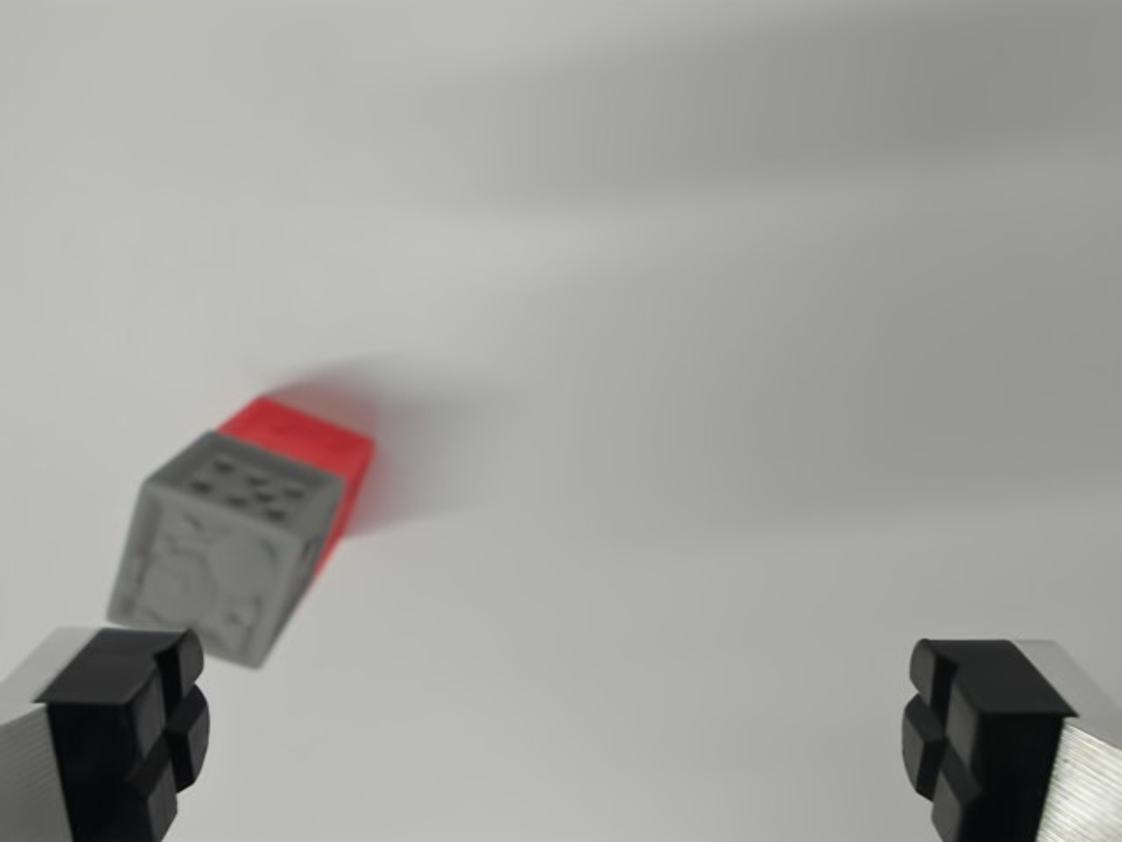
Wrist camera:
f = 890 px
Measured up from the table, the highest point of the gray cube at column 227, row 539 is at 11 centimetres.
